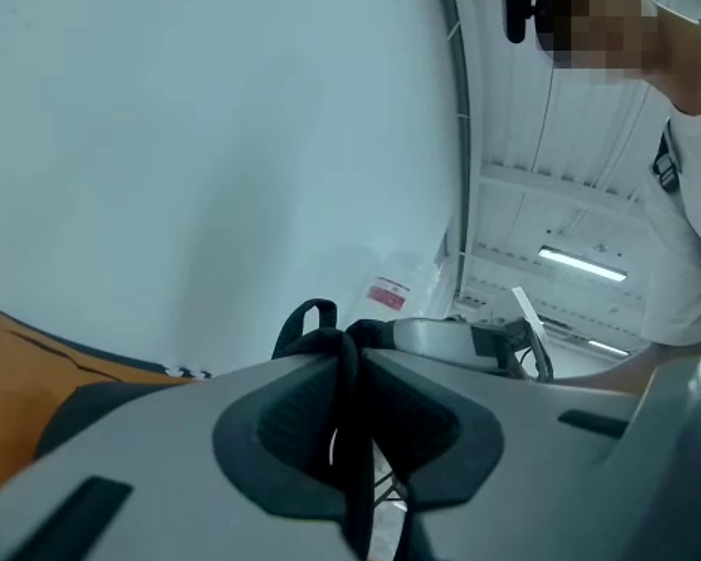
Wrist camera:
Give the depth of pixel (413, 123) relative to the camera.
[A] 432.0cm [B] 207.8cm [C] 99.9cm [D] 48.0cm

C

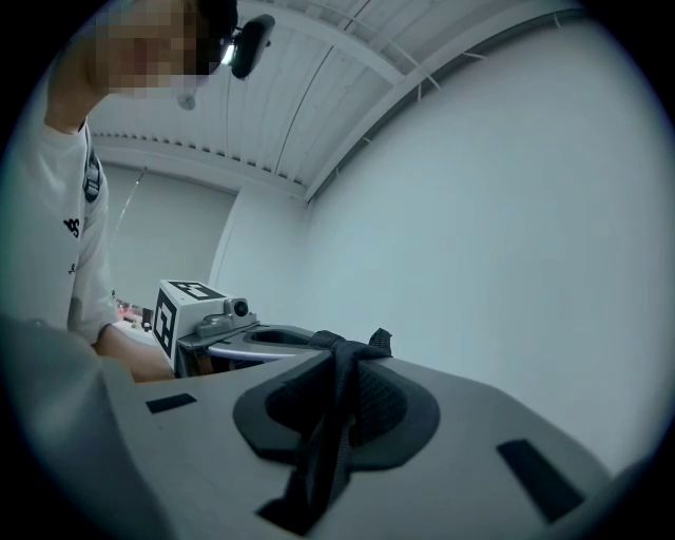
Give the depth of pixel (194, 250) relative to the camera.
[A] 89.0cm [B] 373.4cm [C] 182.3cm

C

